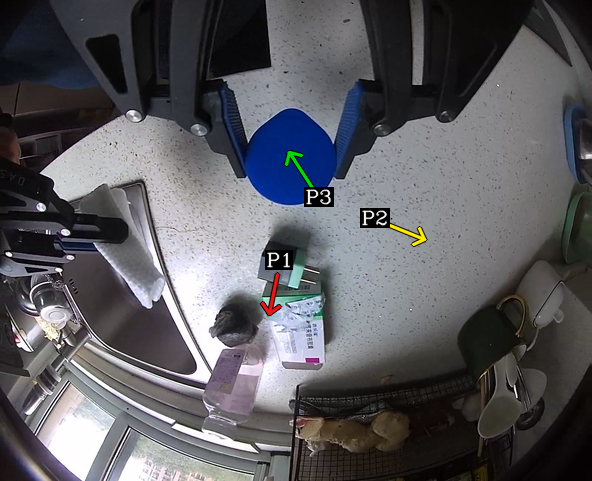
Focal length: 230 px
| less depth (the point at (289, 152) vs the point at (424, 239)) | the point at (289, 152) |
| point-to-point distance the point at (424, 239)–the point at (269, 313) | 18.7cm |
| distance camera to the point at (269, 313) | 23.3cm |
